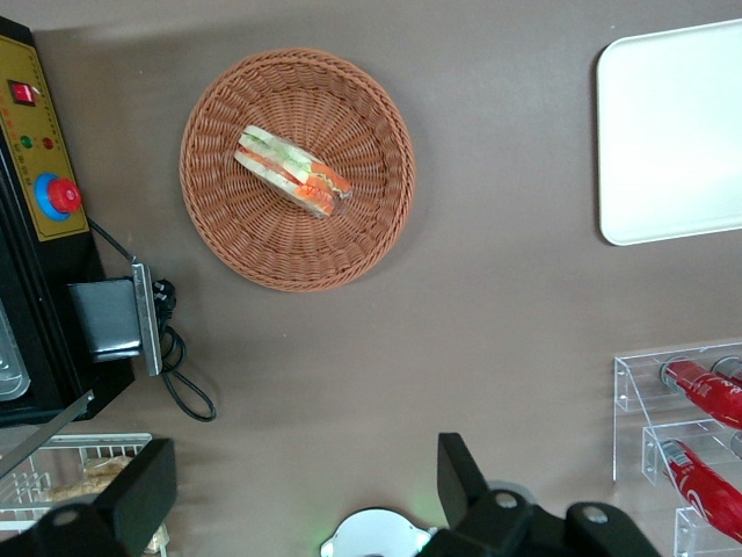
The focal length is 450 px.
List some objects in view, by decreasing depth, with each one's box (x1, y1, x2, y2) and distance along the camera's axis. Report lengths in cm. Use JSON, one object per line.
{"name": "white wire basket", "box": [0, 434, 152, 541], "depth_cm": 72.6}
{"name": "packaged bread", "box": [83, 455, 132, 478], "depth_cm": 70.8}
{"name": "clear acrylic rack", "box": [613, 341, 742, 557], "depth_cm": 70.1}
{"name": "packaged bread", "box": [38, 476, 116, 502], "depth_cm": 68.8}
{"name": "white rectangular tray", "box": [597, 20, 742, 245], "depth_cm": 58.6}
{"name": "round wicker basket", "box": [180, 49, 415, 291], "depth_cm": 57.3}
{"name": "packaged bread", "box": [234, 125, 351, 217], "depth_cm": 49.4}

